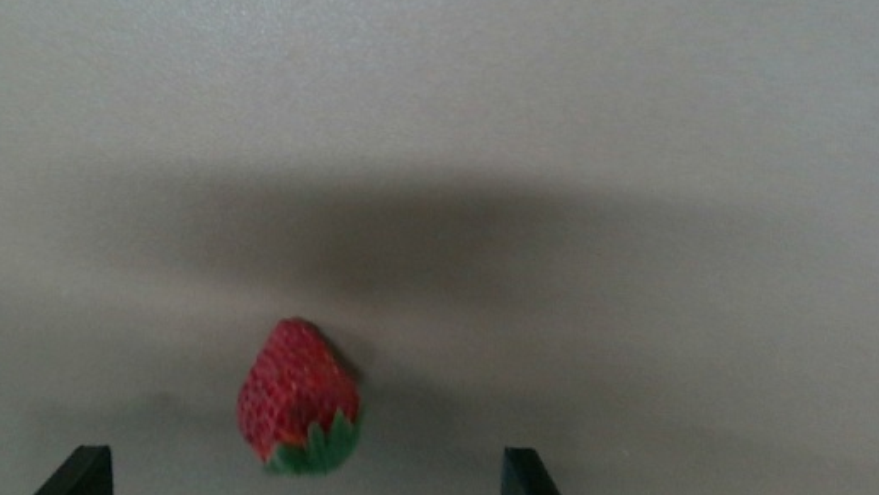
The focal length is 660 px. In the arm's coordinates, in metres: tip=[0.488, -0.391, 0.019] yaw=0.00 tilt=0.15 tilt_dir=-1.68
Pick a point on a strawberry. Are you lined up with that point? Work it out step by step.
Strawberry: at (298, 409)
Spot straight below the gripper: (309, 462)
Offset right in the picture ≈ -0.002 m
Offset up in the picture ≈ 0.015 m
Picture right, in the arm's axes = (cos(yaw), sin(yaw)) = (cos(0.00), sin(0.00)) = (1.000, 0.000)
Picture up, in the arm's axes = (-sin(yaw), cos(yaw)) = (0.000, 1.000)
Move = offset right × picture right + offset up × picture up = -0.002 × (1.000, 0.000) + 0.015 × (0.000, 1.000) = (-0.002, 0.015) m
New position = tip + move = (0.488, -0.391) + (-0.002, 0.015) = (0.486, -0.376) m
Length of the move = √((-0.002)² + 0.015²) = 0.015 m
Lined up (within 0.02 m)? 0.015 < 0.02, so yes
